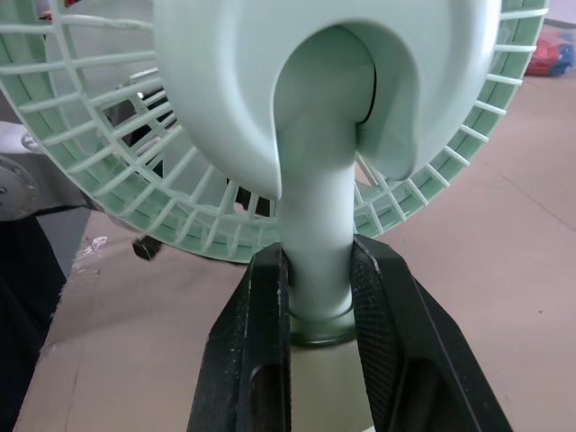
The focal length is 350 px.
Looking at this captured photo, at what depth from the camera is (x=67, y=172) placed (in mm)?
93

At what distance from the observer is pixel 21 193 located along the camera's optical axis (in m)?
0.22

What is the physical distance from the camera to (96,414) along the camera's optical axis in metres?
0.19

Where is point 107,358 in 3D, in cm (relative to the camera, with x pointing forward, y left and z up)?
(22.1, 11.5, -9.0)

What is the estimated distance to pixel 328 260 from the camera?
8.5 centimetres

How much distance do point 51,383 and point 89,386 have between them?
0.03 metres

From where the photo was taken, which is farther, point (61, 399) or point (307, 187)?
point (61, 399)

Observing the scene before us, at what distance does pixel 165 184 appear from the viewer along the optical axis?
0.10 meters

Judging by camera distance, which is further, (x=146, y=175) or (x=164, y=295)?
(x=164, y=295)

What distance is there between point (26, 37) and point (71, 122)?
0.02 meters

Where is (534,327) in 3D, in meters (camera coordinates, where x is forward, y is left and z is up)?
(0.202, -0.142, -0.064)

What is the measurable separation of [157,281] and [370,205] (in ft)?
0.68

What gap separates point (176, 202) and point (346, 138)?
2.26 inches

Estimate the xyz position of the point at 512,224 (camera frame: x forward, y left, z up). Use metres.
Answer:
(0.271, -0.173, -0.006)

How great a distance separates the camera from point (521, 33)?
0.10 meters

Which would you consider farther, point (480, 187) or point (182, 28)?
point (480, 187)

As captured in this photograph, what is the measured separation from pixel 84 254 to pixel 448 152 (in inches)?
12.10

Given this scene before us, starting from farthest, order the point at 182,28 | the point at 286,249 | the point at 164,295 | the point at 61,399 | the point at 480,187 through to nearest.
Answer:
the point at 480,187 → the point at 164,295 → the point at 61,399 → the point at 286,249 → the point at 182,28

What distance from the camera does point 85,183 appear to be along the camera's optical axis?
0.10 m

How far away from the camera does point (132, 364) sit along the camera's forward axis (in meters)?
0.21

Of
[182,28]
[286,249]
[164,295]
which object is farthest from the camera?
[164,295]

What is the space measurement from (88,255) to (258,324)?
297mm

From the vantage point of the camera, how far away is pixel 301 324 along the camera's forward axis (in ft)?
0.30
